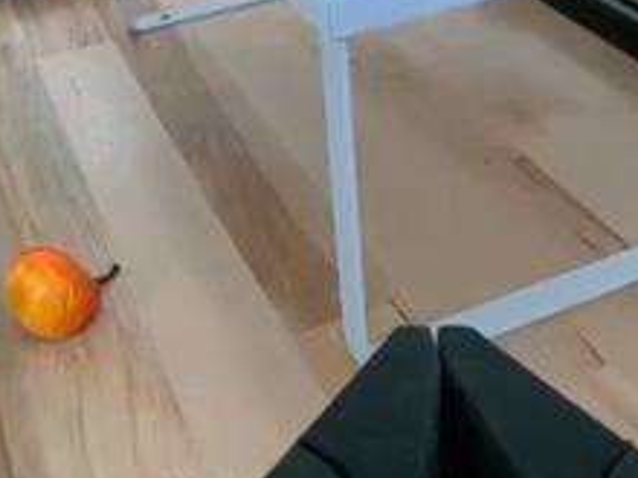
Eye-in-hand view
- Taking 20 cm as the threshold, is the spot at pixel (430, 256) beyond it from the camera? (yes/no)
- yes
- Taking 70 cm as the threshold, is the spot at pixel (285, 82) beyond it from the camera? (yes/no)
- no
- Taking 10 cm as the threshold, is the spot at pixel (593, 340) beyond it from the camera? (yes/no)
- yes
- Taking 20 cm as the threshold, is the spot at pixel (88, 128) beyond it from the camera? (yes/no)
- yes
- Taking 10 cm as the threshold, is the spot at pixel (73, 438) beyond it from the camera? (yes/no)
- yes
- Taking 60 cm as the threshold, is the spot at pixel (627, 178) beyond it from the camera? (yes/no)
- no
